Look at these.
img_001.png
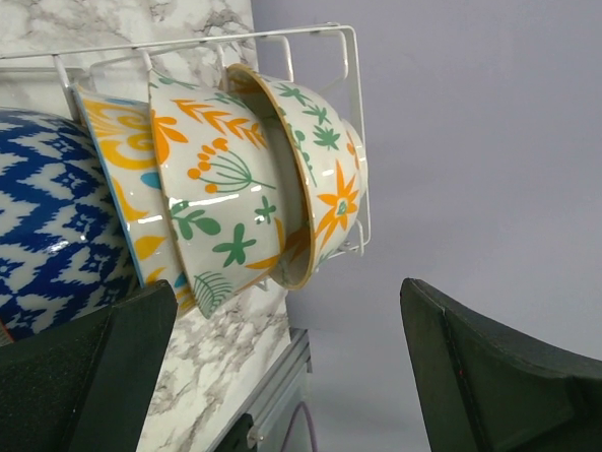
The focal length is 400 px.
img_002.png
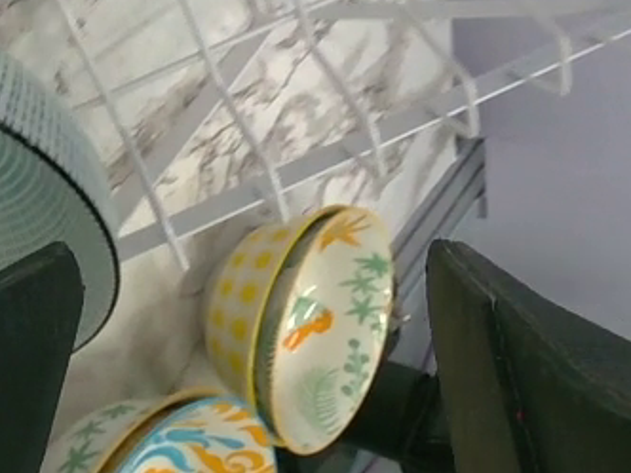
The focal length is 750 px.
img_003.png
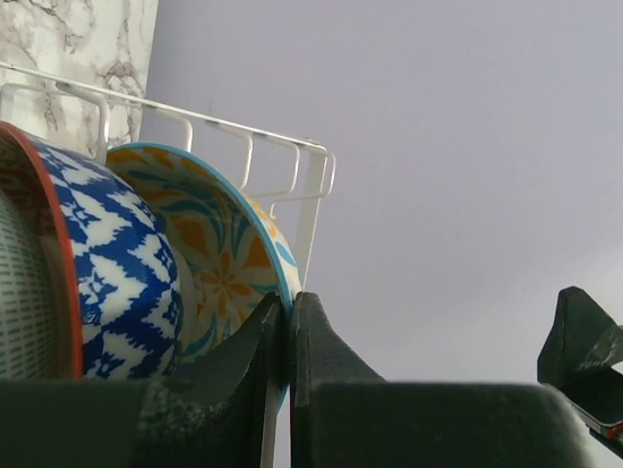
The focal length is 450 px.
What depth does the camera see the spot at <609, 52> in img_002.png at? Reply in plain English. The spot at <609, 52> in img_002.png sits 61.0 cm from the camera.
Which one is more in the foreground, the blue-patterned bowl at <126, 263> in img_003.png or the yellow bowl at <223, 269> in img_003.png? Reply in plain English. Of the blue-patterned bowl at <126, 263> in img_003.png and the yellow bowl at <223, 269> in img_003.png, nearest the camera position is the blue-patterned bowl.
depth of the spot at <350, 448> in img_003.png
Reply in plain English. The spot at <350, 448> in img_003.png appears at a camera distance of 3.1 cm.
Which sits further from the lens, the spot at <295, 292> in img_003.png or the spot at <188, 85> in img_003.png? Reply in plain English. Out of the spot at <188, 85> in img_003.png and the spot at <295, 292> in img_003.png, the one further from the camera is the spot at <188, 85> in img_003.png.
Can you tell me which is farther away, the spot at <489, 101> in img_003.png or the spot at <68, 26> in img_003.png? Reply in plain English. Of the spot at <489, 101> in img_003.png and the spot at <68, 26> in img_003.png, the one sitting further away is the spot at <489, 101> in img_003.png.
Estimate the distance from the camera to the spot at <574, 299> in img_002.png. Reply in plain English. The distance from the camera to the spot at <574, 299> in img_002.png comes out to 77.4 cm.
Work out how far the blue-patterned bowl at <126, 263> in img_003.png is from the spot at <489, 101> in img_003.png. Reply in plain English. As the crow flies, the blue-patterned bowl at <126, 263> in img_003.png to the spot at <489, 101> in img_003.png is 59.3 cm.
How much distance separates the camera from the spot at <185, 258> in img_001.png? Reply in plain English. The distance from the camera to the spot at <185, 258> in img_001.png is 14.8 cm.
